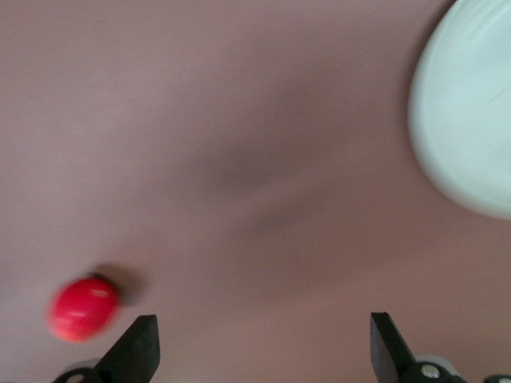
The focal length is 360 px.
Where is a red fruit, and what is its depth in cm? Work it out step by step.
Location: (80, 311)
Opposite edges: (62, 289), (103, 329)
Size in pixels = √((103 − 62)² + (329 − 289)²) = 57 px
Real size ≈ 7.0 cm
Distance from the camera = focal length × real size ÷ size in pixels = 360 × 7.0 ÷ 57 = 44.2 cm
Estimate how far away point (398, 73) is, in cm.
29.9
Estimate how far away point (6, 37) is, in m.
0.335
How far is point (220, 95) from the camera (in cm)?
33.1
